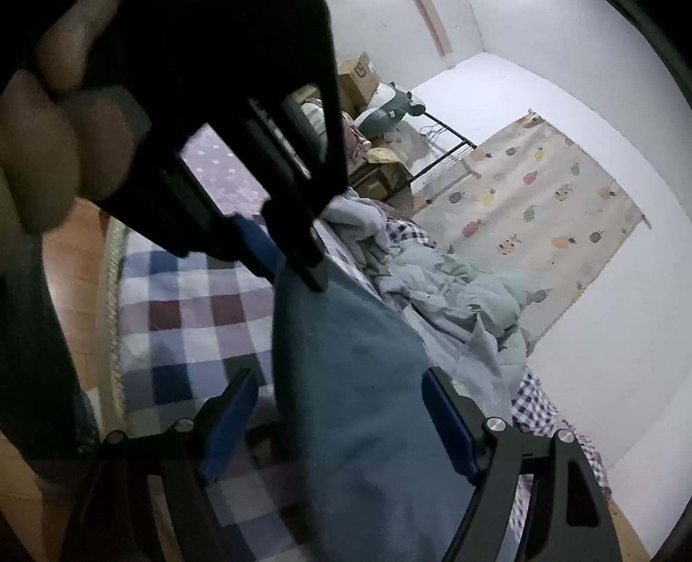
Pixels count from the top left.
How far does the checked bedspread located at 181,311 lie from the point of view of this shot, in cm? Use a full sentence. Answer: From where the picture was taken, the checked bedspread located at 181,311 is about 15.7 cm away.
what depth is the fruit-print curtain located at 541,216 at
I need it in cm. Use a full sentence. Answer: The z-distance from the camera to the fruit-print curtain located at 541,216 is 122.7 cm.
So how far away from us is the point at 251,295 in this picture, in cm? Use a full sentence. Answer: The point at 251,295 has a depth from the camera of 19.1 cm.
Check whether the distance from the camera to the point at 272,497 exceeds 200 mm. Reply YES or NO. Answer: NO.
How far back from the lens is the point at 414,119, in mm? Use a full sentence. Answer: The point at 414,119 lies at roughly 1548 mm from the camera.
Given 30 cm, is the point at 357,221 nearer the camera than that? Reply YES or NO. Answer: NO.
